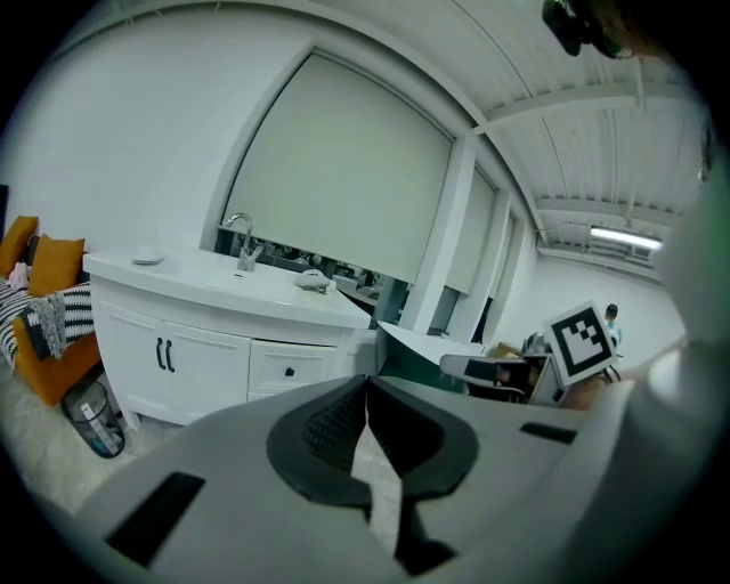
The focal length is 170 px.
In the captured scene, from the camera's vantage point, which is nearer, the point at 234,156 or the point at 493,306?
the point at 234,156

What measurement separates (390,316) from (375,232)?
3.265ft

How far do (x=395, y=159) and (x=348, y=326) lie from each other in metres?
1.415

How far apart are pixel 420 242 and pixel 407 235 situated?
0.527 feet

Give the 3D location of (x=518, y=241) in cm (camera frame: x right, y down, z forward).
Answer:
(260.6, -86.2, 229.6)

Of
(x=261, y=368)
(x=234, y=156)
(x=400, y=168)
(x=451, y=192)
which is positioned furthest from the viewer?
(x=451, y=192)

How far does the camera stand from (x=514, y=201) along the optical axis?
6.374 ft

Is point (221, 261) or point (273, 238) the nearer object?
point (221, 261)

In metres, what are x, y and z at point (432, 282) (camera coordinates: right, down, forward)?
(0.606, -0.085, 1.475)

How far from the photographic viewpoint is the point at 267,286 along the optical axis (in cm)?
65.1

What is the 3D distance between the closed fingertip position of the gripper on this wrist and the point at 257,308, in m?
0.455

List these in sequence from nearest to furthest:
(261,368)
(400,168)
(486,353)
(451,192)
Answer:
(261,368)
(400,168)
(451,192)
(486,353)

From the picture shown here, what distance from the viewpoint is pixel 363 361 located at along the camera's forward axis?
1325 millimetres

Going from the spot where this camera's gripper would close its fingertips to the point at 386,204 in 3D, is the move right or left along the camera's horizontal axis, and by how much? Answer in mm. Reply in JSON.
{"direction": "right", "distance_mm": 162}

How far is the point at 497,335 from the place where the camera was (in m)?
2.466

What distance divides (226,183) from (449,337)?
2769 mm

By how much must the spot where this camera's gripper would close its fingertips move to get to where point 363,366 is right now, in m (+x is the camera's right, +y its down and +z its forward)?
(-0.020, 0.559, 1.231)

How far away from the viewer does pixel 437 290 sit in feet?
4.994

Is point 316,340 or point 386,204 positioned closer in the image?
point 316,340

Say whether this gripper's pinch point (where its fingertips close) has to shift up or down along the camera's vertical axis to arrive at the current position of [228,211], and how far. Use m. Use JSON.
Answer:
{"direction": "up", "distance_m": 0.553}

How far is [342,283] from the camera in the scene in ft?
5.907

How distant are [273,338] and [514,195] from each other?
10.643 feet

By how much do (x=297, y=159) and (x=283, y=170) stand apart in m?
0.123

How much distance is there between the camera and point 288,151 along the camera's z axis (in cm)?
89.5

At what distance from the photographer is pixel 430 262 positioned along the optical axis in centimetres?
149.6

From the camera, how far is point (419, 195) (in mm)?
1400

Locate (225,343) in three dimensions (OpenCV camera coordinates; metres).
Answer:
(-0.443, 0.166, 0.449)
